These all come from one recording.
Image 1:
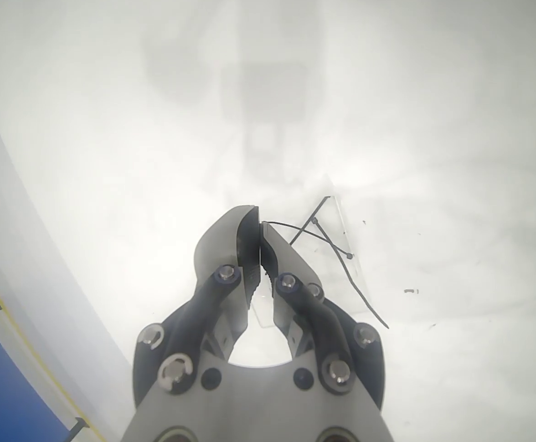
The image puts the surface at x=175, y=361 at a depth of 5.9 centimeters.
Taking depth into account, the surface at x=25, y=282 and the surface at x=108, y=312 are 215.1 centimeters apart.
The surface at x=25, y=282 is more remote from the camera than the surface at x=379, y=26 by 139.7 centimeters.
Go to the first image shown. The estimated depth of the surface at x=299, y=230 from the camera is 19.7 centimeters.
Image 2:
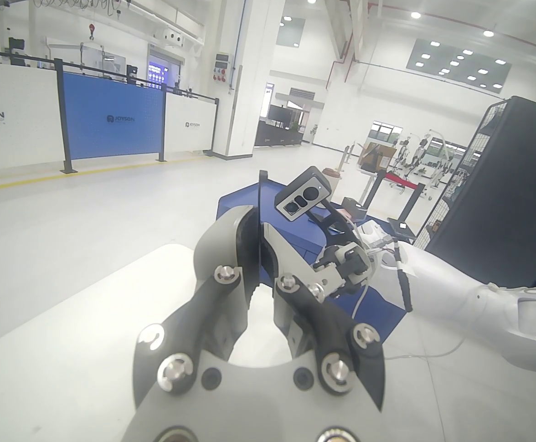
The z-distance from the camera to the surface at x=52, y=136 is 220.5 centimeters.
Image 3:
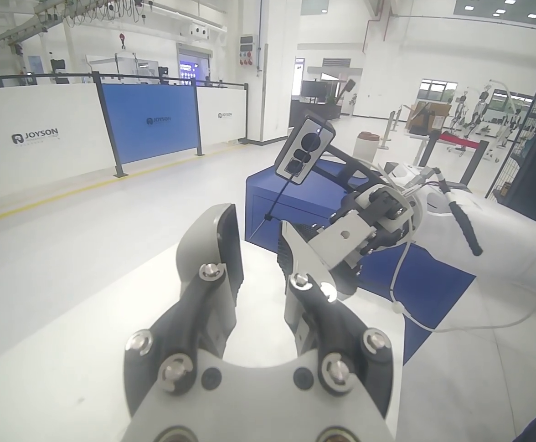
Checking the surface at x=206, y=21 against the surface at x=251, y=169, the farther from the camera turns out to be the surface at x=206, y=21.
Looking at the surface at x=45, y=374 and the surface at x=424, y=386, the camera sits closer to the surface at x=45, y=374.
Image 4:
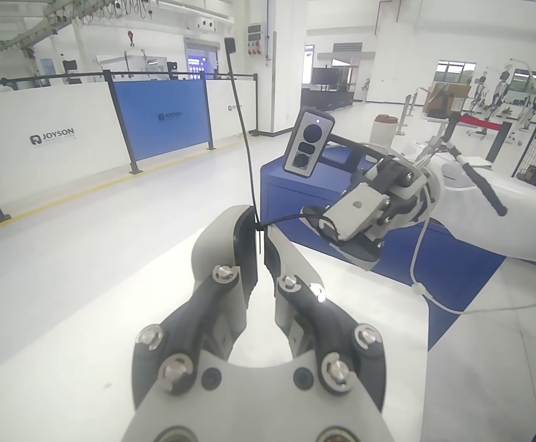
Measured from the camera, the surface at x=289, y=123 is 464.8 centimeters away.
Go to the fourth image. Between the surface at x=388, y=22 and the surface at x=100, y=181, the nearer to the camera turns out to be the surface at x=100, y=181.
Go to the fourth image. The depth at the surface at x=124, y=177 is 280.0 centimeters.
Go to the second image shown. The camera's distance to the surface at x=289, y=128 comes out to 633.2 centimeters.
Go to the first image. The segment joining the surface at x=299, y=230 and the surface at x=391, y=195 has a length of 7.9 centimeters.
